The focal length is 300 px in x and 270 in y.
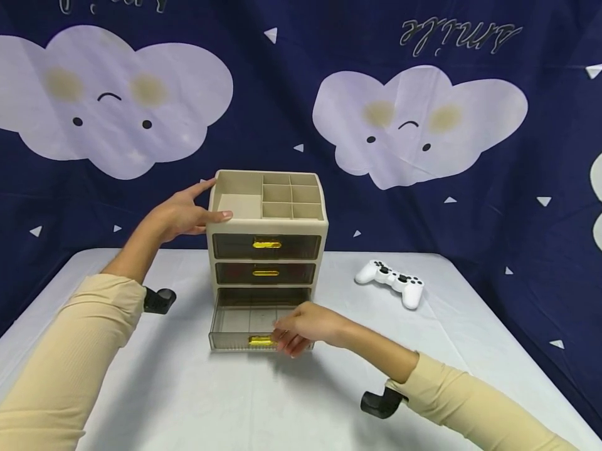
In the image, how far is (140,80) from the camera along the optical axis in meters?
0.52

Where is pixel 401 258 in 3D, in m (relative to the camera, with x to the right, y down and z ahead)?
(0.289, 0.107, 0.871)

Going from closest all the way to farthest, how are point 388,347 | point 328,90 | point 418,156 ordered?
1. point 388,347
2. point 328,90
3. point 418,156

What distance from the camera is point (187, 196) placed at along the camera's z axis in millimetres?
452

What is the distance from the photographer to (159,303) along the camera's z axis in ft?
1.16

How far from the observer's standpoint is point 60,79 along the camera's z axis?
0.50 meters

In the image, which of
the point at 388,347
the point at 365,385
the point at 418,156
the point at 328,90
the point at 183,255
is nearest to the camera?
the point at 388,347

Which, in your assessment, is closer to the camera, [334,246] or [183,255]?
[183,255]

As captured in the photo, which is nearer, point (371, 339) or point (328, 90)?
point (371, 339)

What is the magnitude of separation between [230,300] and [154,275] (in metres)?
0.21

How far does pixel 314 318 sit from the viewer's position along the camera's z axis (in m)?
0.43

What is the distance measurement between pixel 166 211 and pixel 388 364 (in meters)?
0.37

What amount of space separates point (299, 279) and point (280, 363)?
0.560ft

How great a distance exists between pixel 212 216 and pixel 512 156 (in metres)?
0.62

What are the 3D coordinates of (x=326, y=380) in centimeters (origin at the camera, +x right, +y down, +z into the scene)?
(4.4, 30.1, 51.8)

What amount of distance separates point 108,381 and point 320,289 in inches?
17.52

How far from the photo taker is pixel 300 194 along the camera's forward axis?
21.82 inches

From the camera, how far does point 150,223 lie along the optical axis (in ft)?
1.20

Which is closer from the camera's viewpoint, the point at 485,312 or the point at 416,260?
the point at 485,312

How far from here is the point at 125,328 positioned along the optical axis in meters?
0.29

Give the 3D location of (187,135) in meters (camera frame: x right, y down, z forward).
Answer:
(-0.231, -0.203, 0.589)

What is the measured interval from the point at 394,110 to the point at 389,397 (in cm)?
55.2

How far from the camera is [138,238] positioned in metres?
0.34
